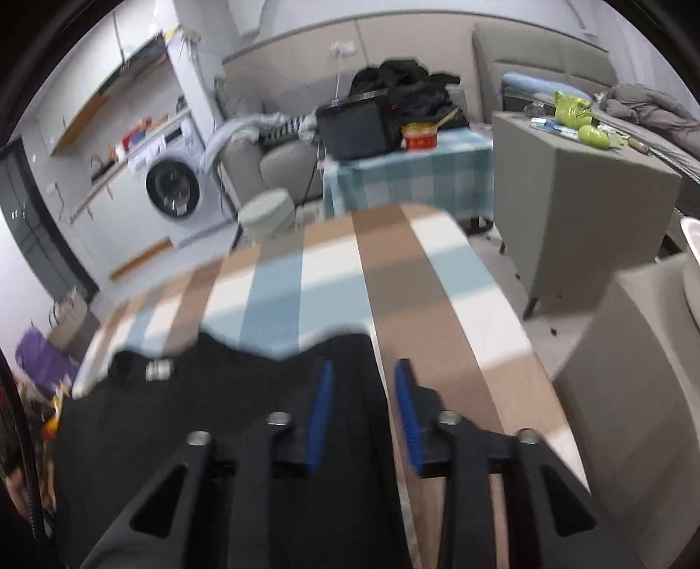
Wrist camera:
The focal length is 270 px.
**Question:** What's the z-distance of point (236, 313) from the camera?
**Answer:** approximately 11.1 in

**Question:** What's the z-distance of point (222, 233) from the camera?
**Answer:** approximately 72.8 in

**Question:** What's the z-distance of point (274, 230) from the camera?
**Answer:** approximately 52.0 in

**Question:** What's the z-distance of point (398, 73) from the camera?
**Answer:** approximately 49.4 in

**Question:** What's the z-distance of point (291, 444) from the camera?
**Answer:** approximately 2.7 in

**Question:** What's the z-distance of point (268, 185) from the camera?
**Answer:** approximately 58.9 in

